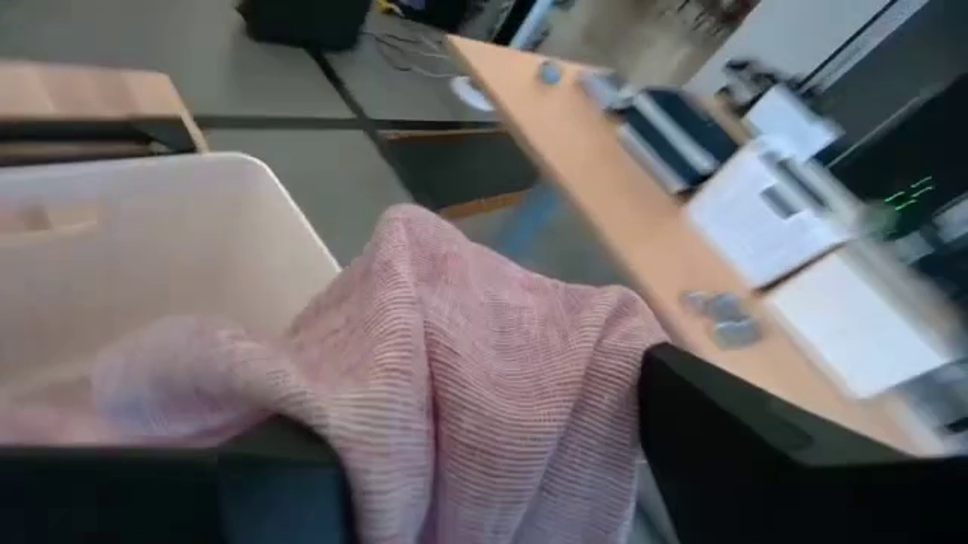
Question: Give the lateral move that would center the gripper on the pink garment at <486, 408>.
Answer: With respect to the gripper tips, the lateral displacement of the pink garment at <486, 408> is 0.010 m left.

